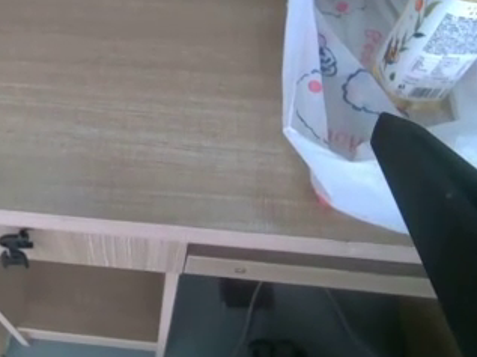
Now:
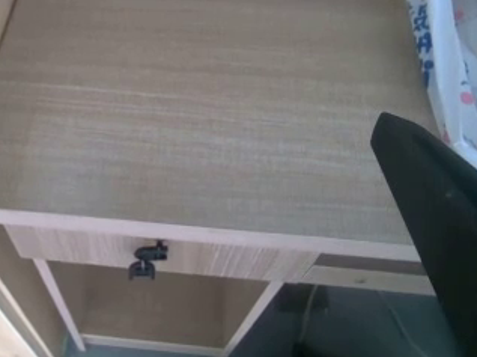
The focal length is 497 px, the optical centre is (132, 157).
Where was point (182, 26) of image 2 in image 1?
[69, 19]
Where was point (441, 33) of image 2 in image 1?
[295, 25]
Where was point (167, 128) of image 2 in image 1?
[34, 118]
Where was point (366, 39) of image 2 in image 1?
[249, 32]
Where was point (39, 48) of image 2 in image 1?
out of view
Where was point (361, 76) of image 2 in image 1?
[237, 67]
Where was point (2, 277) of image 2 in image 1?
out of view
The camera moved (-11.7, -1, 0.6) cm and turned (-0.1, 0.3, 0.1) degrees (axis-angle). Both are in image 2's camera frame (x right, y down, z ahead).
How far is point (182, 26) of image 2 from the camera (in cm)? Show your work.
Same point in image 1: (69, 19)
Lens distortion: small
Without the rotation = (69, 19) rotated by (0.1, -0.3, -0.1) degrees = (66, 18)
Shift in x = 66 - 182 = -116 px
Pixels from centre = 66 - 132 = -66 px
Depth = (focal length · move right - pixels from centre · move ahead) / shift = (497 · (-11.7) - (-66) · 0.6) / (-116) = (-5814.9 - (-39.6)) / (-116) = -5775.3 / (-116) = 49.8 cm
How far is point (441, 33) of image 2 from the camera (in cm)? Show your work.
Same point in image 1: (295, 25)
Lens distortion: small
Without the rotation = (295, 25) rotated by (0.1, -0.3, -0.1) degrees = (292, 24)
Shift in x = 292 - 441 = -149 px
Pixels from centre = 292 - 132 = 160 px
Depth = (focal length · move right - pixels from centre · move ahead) / shift = (497 · (-11.7) - 160 · 0.6) / (-149) = (-5814.9 - 96) / (-149) = -5910.9 / (-149) = 39.7 cm
